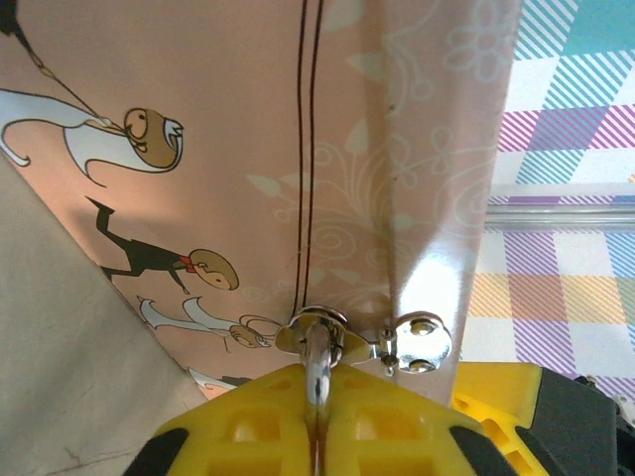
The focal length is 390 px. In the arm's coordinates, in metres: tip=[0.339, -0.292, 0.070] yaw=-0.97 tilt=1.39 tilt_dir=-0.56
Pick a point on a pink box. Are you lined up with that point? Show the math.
Pink box: pixel (198, 149)
Going straight down, the gripper lands at: (125, 371)
Offset right in the image ≈ -0.032 m, after correcting for the viewing angle (in raw pixels, the point is right of the landing spot)
Offset up in the image ≈ 0.051 m
Image right, in the arm's axes = (cos(yaw), sin(yaw)) = (cos(-0.97), sin(-0.97)) = (0.565, -0.825)
Image up, in the arm's axes = (-sin(yaw), cos(yaw)) = (0.825, 0.565)
Move = offset right × image right + offset up × image up = -0.032 × (0.565, -0.825) + 0.051 × (0.825, 0.565) = (0.024, 0.055) m
Goal = tip + move = (0.339, -0.292) + (0.024, 0.055) = (0.363, -0.237) m
Length of the move = √(0.024² + 0.055²) = 0.060 m
Lined up (within 0.02 m)? 0.060 ≥ 0.02, so no
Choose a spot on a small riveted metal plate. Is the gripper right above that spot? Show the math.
Small riveted metal plate: pixel (419, 342)
Going straight down, the gripper lands at: (125, 371)
Offset right in the image ≈ -0.005 m, after correcting for the viewing angle (in raw pixels, the point is right of the landing spot)
Offset up in the image ≈ 0.013 m
Image right, in the arm's axes = (cos(yaw), sin(yaw)) = (cos(-0.97), sin(-0.97)) = (0.565, -0.825)
Image up, in the arm's axes = (-sin(yaw), cos(yaw)) = (0.825, 0.565)
Move = offset right × image right + offset up × image up = -0.005 × (0.565, -0.825) + 0.013 × (0.825, 0.565) = (0.008, 0.011) m
Goal = tip + move = (0.339, -0.292) + (0.008, 0.011) = (0.347, -0.281) m
Length of the move = √(0.008² + 0.011²) = 0.014 m
Lined up (within 0.02 m)? 0.014 < 0.02, so yes
